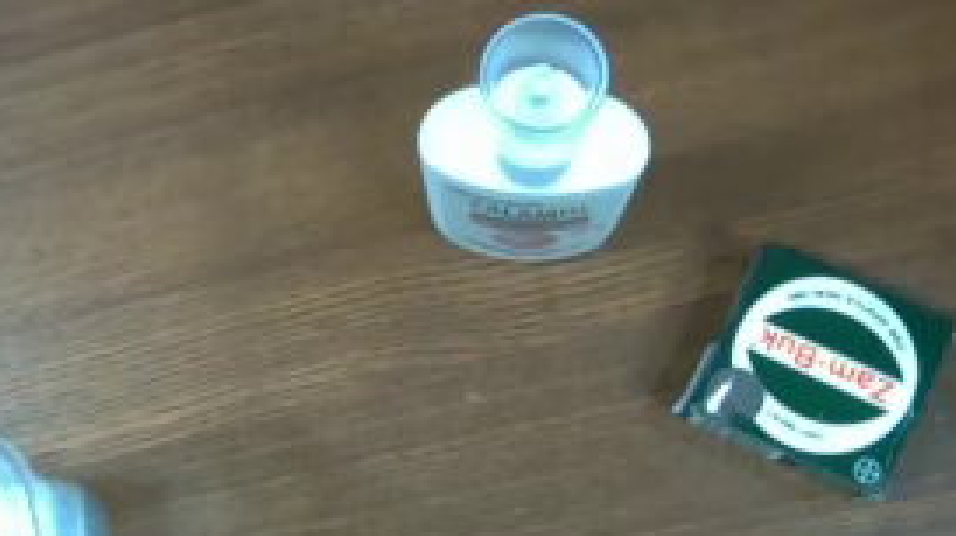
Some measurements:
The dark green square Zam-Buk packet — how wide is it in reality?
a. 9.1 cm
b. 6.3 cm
b
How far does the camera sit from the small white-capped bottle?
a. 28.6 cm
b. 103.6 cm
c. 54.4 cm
a
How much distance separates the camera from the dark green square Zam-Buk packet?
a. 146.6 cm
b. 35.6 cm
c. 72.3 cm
b
